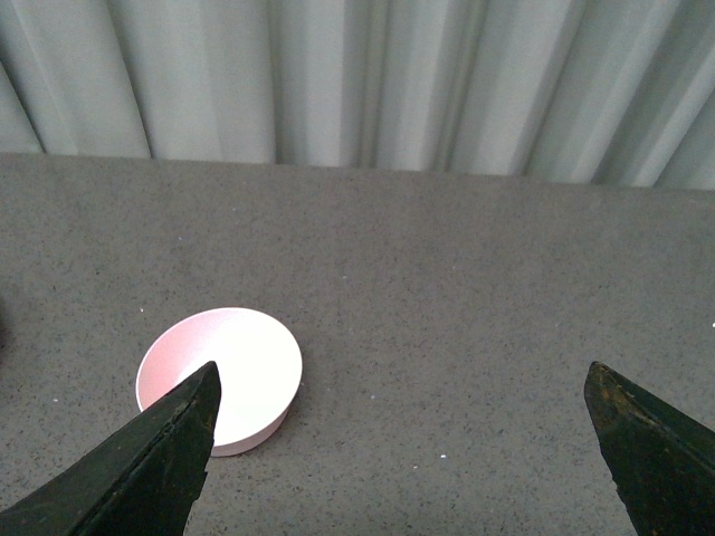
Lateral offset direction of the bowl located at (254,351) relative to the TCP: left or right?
left
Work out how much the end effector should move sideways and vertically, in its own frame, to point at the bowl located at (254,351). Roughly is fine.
left: 4 inches, then down: 7 inches
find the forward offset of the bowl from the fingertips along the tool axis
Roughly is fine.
9 inches
